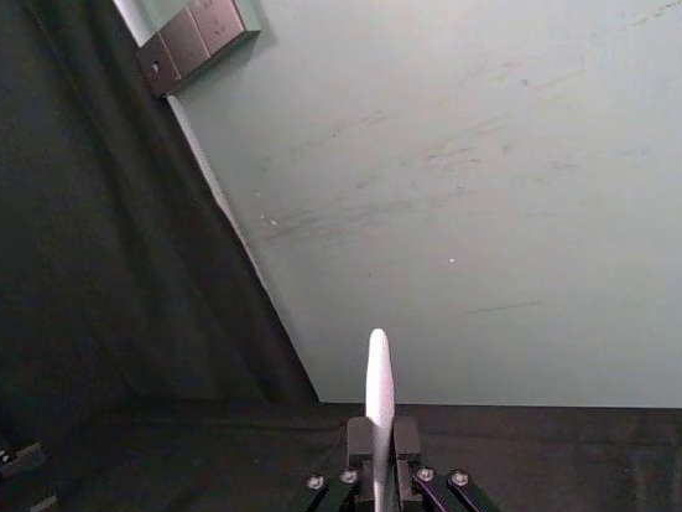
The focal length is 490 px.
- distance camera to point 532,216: 64.5 cm
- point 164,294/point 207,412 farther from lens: point 164,294
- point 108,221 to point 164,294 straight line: 16.5 cm
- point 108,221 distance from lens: 87.1 cm
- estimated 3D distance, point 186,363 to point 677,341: 80.2 cm
